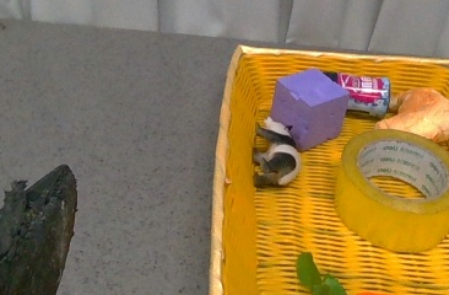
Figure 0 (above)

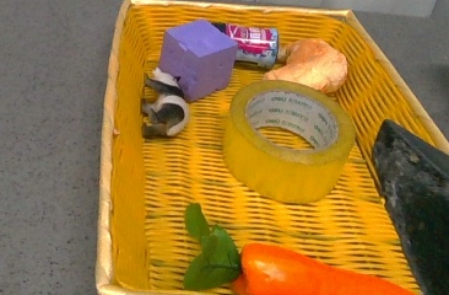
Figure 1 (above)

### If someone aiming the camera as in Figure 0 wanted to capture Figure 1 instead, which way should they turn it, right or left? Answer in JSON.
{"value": "right"}

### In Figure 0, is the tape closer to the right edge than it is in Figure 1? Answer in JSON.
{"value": "yes"}

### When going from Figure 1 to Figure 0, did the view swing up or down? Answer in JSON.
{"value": "up"}

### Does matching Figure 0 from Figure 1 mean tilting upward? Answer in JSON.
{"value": "yes"}

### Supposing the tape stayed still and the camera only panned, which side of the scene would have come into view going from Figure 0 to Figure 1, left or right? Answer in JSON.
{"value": "right"}

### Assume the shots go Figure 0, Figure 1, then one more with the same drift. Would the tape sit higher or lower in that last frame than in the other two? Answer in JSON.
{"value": "higher"}

